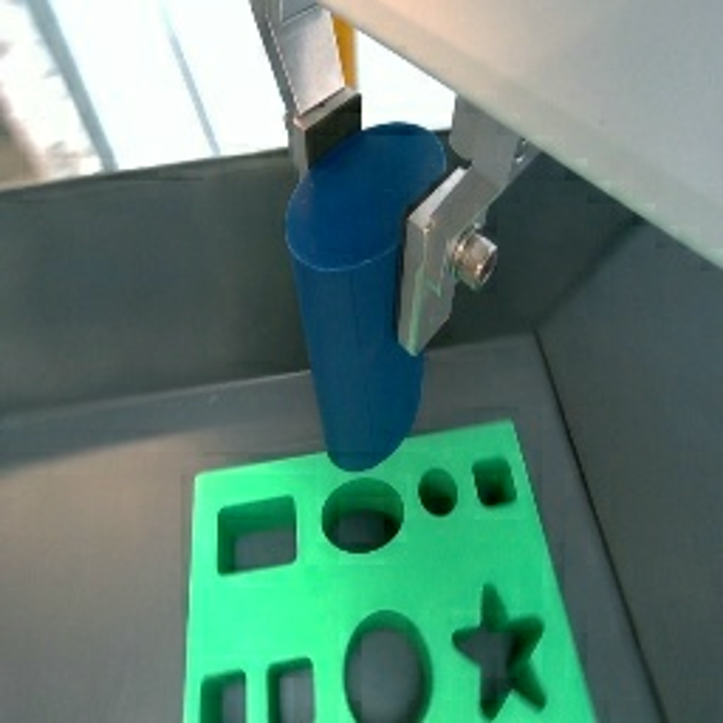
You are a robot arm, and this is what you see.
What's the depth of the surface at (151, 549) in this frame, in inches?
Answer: 13 inches
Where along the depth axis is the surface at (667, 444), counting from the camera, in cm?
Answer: 31 centimeters
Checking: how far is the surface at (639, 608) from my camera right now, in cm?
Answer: 30 centimeters
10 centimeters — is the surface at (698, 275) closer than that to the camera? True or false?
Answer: false
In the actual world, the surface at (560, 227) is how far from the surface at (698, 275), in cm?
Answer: 10 centimeters
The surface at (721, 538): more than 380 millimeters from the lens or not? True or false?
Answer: false
